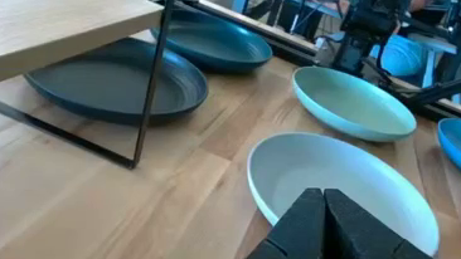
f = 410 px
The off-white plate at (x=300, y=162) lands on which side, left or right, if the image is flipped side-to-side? left
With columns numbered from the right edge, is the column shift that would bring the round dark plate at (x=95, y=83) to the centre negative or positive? negative
